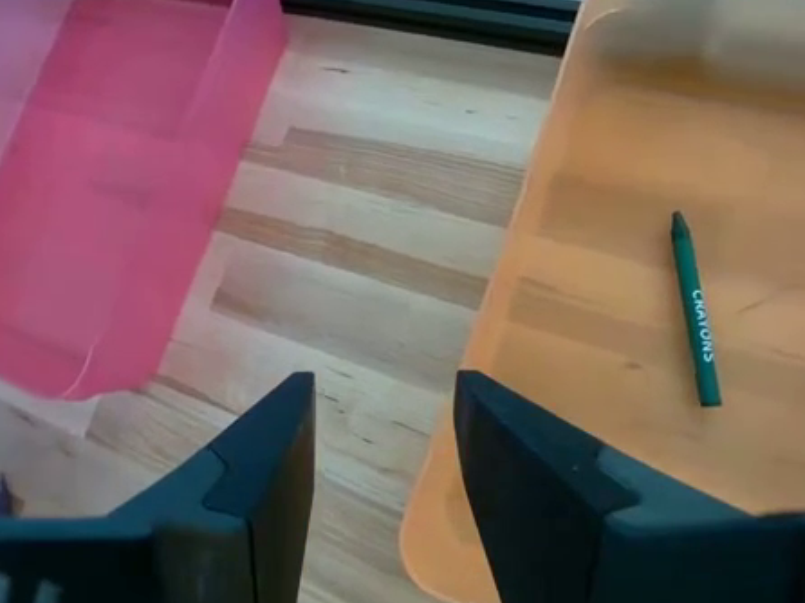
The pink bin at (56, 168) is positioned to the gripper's left.
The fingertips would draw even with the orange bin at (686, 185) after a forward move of 182 mm.
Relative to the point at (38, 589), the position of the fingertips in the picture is higher.
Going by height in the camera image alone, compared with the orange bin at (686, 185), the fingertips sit lower.
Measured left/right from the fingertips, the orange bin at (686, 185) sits 156 mm to the right.
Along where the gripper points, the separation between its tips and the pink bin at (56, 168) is 278 mm.
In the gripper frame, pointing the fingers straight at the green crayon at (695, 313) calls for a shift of 149 mm to the right and 42 mm down.
